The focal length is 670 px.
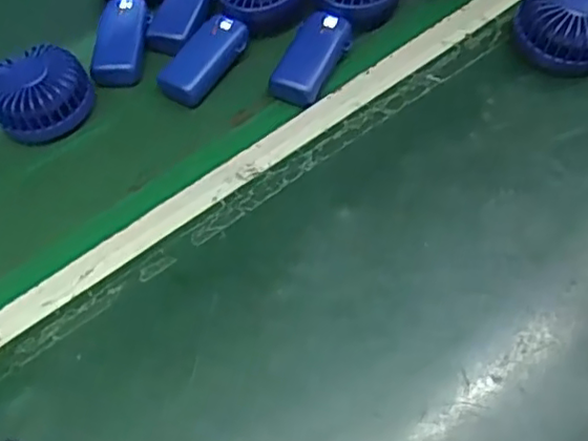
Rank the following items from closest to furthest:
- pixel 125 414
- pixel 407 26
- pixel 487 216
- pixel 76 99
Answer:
1. pixel 125 414
2. pixel 487 216
3. pixel 76 99
4. pixel 407 26

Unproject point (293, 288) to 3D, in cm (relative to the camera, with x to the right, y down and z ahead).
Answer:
(-0.1, 4.9, 48.7)

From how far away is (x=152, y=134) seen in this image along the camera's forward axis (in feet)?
1.87

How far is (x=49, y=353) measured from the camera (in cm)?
45.9

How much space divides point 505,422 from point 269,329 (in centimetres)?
16.6

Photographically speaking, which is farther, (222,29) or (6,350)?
(222,29)

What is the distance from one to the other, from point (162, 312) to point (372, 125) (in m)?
0.23

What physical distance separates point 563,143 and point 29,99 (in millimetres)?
442

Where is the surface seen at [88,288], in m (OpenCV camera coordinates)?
(-0.152, 0.050, 0.490)

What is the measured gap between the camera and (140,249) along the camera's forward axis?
0.50 metres

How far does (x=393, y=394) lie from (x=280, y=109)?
264 millimetres

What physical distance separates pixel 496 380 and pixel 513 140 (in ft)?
0.66

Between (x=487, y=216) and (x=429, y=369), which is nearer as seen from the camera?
(x=429, y=369)

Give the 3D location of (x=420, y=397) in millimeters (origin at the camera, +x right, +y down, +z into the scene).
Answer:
(83, 116, 445)

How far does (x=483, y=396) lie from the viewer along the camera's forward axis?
0.44m

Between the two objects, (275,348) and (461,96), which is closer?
(275,348)

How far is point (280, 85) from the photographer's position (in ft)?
1.90

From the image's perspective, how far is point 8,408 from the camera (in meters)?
0.44

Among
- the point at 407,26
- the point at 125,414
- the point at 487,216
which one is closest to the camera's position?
the point at 125,414

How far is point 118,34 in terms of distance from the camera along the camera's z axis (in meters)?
0.62

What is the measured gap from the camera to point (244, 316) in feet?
1.57

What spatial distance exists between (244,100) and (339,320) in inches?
8.94

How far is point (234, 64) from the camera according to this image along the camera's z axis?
61.6cm
